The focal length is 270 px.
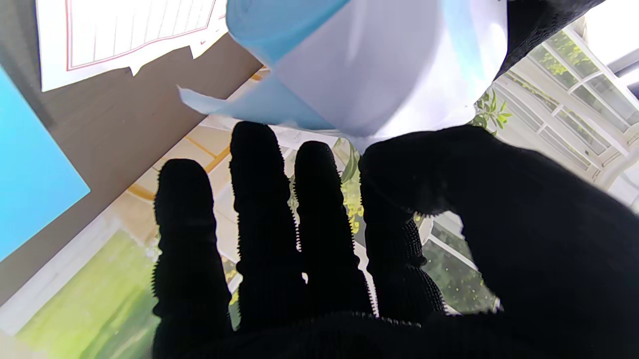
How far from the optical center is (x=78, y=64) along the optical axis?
19.4cm

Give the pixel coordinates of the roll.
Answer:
[379, 65]

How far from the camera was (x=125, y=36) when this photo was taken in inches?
8.32

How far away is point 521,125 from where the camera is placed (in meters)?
0.780

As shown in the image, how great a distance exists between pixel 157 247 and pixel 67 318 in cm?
12.5

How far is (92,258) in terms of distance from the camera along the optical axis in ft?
1.172

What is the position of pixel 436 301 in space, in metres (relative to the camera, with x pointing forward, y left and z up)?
(0.096, -0.039, -0.044)

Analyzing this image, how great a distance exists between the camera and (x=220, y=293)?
0.293 feet

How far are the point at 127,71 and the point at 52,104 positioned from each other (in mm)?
65

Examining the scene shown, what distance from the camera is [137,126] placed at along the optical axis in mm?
315

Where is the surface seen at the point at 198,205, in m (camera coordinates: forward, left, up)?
(0.099, 0.046, -0.010)

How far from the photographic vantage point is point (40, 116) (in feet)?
0.643

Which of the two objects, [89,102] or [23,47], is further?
[89,102]

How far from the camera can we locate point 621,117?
3.366ft

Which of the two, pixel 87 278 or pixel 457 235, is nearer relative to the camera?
pixel 87 278

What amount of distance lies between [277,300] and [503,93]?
3.104ft

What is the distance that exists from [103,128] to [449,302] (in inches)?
22.22

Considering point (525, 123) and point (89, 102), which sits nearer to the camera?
point (89, 102)
